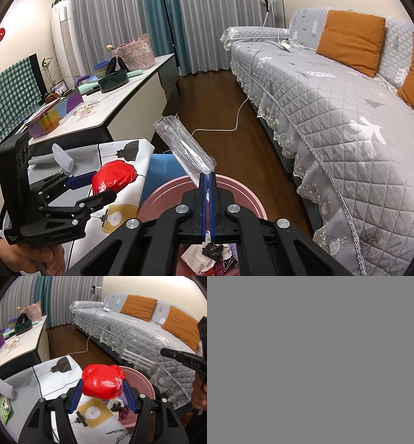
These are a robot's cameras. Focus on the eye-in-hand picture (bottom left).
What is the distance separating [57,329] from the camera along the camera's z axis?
1429 mm

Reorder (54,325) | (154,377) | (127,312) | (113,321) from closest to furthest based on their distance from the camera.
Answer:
(154,377) < (113,321) < (127,312) < (54,325)

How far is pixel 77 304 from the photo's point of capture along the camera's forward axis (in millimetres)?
1166

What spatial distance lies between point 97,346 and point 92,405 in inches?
34.41

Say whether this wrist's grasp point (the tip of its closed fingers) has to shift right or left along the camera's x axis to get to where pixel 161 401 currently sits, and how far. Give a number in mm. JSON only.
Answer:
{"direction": "right", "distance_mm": 61}

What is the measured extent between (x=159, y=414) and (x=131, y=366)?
57.5 cm

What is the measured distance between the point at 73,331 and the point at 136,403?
1568mm

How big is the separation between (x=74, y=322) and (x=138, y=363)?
54.05 inches

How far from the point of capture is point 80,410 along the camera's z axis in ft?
0.48

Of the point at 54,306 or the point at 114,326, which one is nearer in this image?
the point at 114,326

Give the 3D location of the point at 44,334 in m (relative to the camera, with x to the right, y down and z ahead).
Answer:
(-0.399, -0.176, 0.409)

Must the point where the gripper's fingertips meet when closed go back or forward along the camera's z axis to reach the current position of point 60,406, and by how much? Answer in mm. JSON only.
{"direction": "back", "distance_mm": 74}

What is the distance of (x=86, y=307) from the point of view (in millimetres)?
1298

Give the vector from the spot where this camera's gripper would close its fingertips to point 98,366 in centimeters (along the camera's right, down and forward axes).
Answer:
(-0.8, -2.4, 0.2)

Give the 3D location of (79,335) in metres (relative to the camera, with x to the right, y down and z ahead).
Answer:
(-0.401, -0.415, 1.234)

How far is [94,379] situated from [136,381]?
0.937 feet

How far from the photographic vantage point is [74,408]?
2.69 inches

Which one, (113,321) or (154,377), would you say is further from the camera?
(113,321)

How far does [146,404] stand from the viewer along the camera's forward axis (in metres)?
0.06

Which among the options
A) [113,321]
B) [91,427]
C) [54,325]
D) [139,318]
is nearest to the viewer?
[91,427]

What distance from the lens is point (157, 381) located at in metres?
0.41

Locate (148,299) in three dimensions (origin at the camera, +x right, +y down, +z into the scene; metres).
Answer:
(0.607, -0.825, 0.717)

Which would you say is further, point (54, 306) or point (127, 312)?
point (54, 306)

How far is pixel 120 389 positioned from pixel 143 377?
0.25 metres

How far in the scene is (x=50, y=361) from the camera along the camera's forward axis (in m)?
0.21

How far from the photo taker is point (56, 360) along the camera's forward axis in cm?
22.1

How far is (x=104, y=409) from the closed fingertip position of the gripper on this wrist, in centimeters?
7.7
